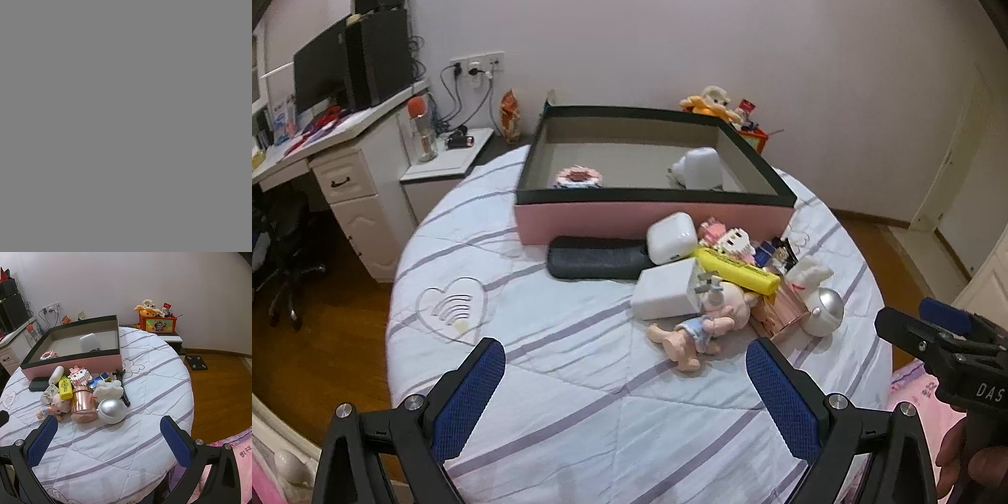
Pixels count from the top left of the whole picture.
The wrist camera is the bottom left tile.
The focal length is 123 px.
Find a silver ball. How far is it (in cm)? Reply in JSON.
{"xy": [111, 410], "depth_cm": 18.2}
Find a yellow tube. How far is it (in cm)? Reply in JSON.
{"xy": [65, 387], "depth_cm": 21.4}
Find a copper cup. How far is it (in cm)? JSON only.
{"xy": [83, 405], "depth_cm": 19.3}
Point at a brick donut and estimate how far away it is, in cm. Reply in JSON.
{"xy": [49, 355], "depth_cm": 34.1}
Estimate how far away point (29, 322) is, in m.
1.020
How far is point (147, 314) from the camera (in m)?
0.851
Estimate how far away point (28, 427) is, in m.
0.213
